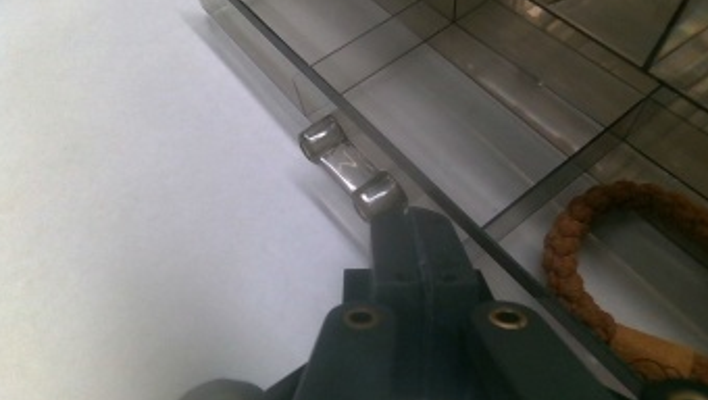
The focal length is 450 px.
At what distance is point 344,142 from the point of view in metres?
0.111

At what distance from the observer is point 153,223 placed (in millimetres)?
141

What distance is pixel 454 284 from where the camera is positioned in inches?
2.72

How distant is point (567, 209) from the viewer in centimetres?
11.0

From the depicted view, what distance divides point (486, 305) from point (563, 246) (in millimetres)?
46

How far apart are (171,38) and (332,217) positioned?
111mm

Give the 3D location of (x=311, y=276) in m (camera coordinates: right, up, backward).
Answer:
(-0.012, -0.021, -0.125)

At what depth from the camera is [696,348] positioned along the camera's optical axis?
0.096 meters

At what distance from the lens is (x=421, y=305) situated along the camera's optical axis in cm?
7.1

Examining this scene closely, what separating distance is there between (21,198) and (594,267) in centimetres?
17.8

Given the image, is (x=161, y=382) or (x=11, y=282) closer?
(x=161, y=382)

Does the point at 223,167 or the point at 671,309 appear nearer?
the point at 671,309

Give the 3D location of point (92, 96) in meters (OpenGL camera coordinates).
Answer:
(-0.099, 0.039, -0.175)

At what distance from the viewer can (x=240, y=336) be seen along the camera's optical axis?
0.119 metres

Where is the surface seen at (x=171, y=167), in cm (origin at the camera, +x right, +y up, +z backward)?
(-6.0, 1.1, -15.1)

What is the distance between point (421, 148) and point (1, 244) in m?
0.136

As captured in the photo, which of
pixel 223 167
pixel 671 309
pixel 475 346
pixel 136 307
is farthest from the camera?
pixel 223 167

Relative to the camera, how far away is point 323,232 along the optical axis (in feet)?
0.430

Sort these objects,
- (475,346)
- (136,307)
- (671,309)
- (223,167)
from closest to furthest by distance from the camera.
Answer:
(475,346), (671,309), (136,307), (223,167)

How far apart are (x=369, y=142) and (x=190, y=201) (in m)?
0.070

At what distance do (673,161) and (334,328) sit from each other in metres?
0.115

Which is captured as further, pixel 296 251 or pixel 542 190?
pixel 296 251

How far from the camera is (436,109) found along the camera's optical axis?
14.9 cm
